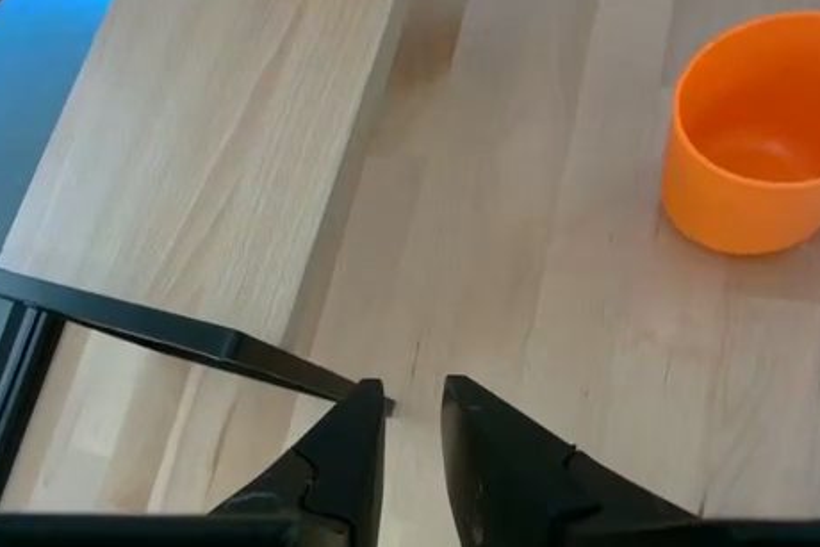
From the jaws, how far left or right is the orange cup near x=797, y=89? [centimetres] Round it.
20 cm to the right
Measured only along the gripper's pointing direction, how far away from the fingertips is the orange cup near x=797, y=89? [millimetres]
199 mm
